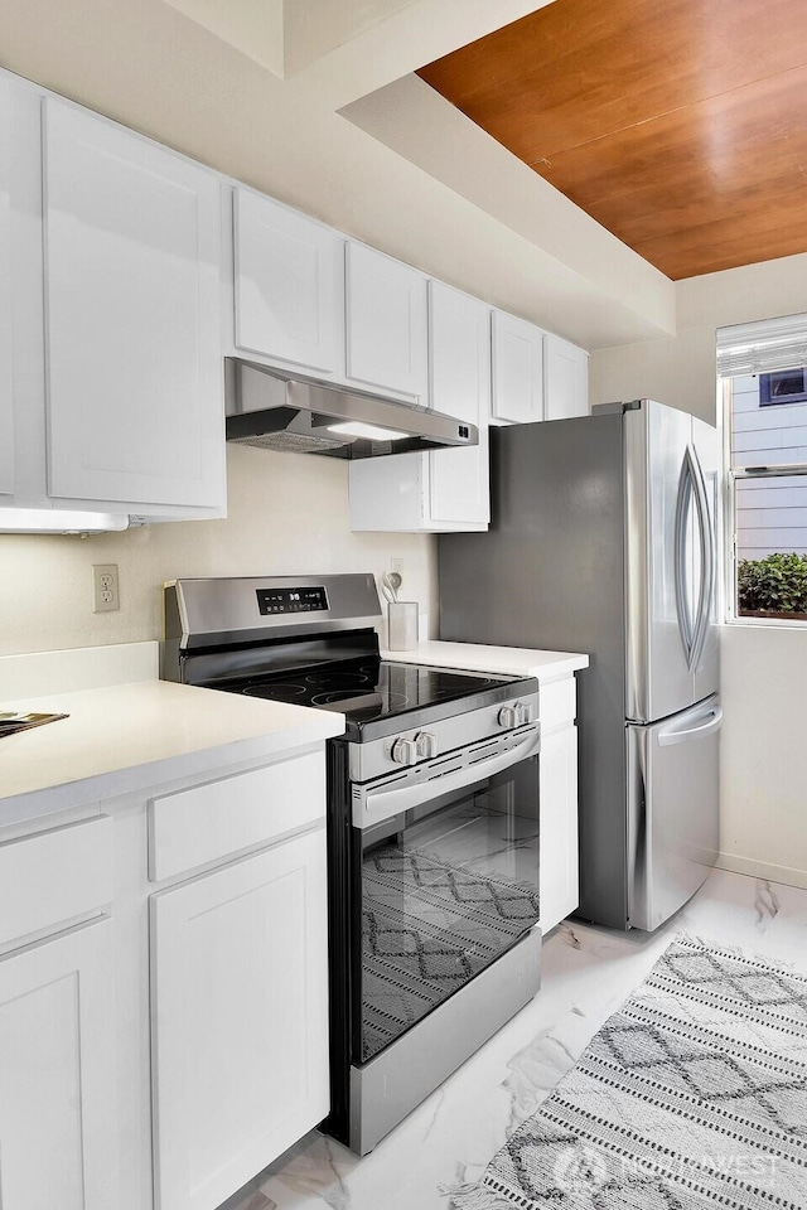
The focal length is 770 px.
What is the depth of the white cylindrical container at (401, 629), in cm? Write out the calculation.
Edge pixels: (402, 601), (402, 651)
True size: about 17.0 cm
Apparent size = 651 - 601 = 50 px
Distance = focal length * true size / apparent size = 770 * 17.0 / 50 = 261.8 cm
